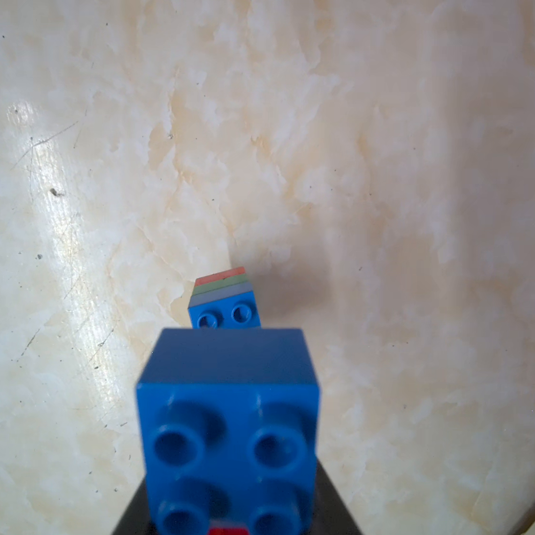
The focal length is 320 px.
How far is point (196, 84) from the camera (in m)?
0.217
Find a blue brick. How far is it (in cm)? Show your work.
Position in the image: (230, 312)
Edge pixels: (191, 324), (257, 308)
Span in pixels = √((257 − 191)² + (324 − 308)²) = 68 px
Real span ≈ 3.1 cm
Depth = focal length × real span ÷ span in pixels = 320 × 3.1 ÷ 68 = 14.6 cm
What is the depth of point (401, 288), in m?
0.253
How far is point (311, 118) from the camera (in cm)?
22.5
